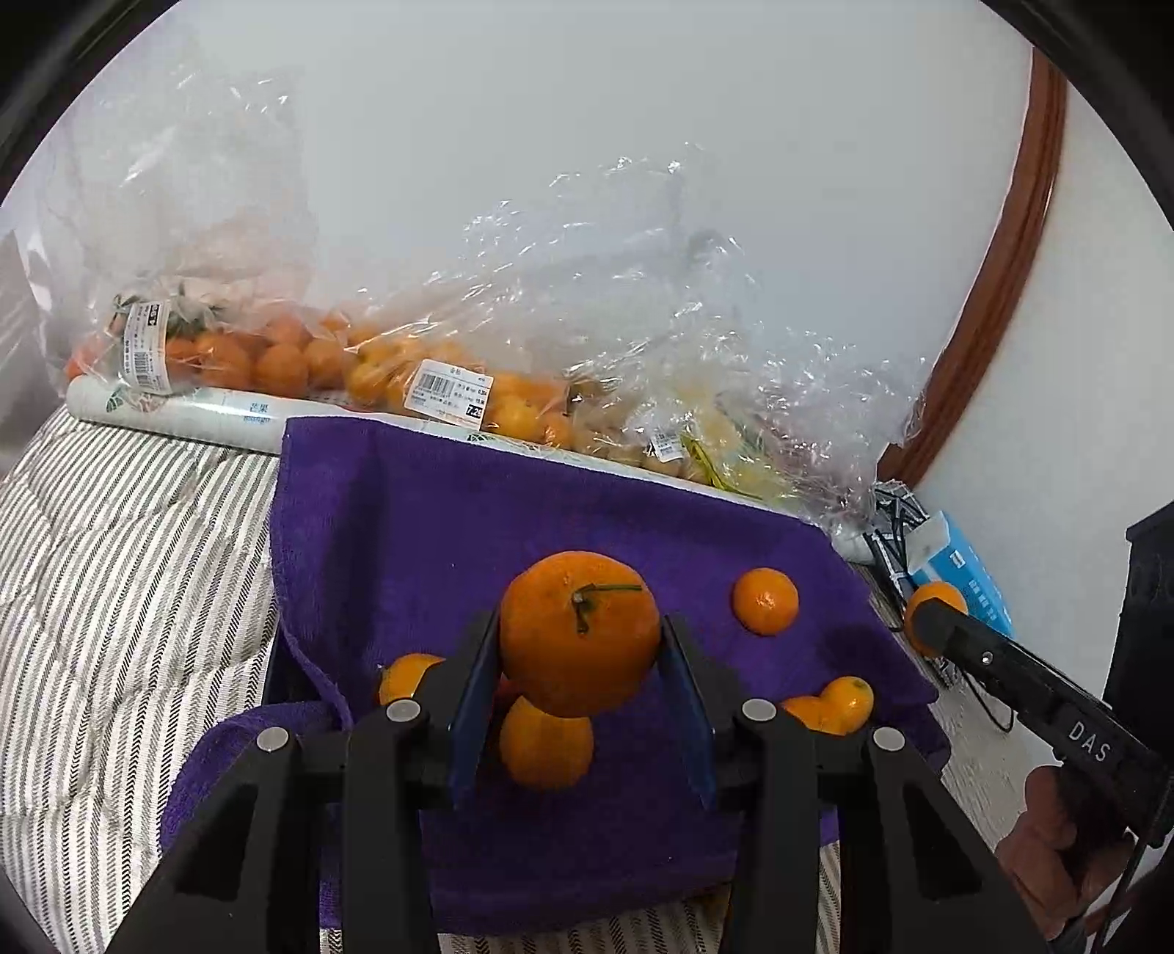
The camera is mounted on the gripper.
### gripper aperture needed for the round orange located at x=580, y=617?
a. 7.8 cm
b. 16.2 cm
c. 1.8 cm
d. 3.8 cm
d.

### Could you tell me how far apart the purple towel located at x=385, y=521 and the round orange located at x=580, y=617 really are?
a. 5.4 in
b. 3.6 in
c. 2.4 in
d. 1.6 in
a.

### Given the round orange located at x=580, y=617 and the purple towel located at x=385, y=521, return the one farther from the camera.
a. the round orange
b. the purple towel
b.

